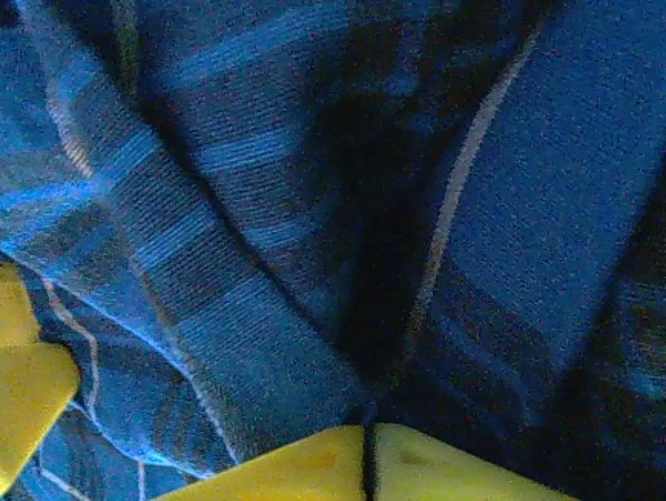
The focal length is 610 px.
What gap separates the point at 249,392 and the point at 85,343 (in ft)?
0.314

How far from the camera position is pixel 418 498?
0.228 ft

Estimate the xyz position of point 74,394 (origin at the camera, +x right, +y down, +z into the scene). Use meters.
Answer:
(-0.079, 0.044, 0.188)

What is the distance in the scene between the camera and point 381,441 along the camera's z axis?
83mm

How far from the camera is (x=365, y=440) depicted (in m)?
0.086

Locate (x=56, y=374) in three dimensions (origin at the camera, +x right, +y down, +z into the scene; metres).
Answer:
(-0.081, 0.036, 0.181)

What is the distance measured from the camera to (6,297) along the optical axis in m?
0.239

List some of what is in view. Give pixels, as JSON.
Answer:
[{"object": "plaid cloth", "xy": [244, 177]}]

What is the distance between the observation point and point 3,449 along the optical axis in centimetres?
16.7

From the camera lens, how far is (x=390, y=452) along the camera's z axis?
0.080 metres

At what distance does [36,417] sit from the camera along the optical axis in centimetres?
17.5

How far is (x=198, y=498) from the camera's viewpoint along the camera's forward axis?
69 mm
